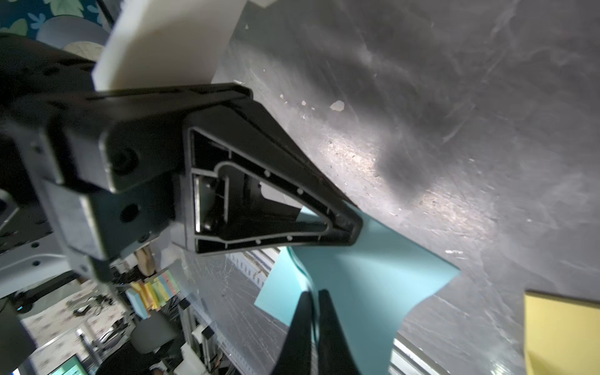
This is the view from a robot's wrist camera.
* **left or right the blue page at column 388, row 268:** right
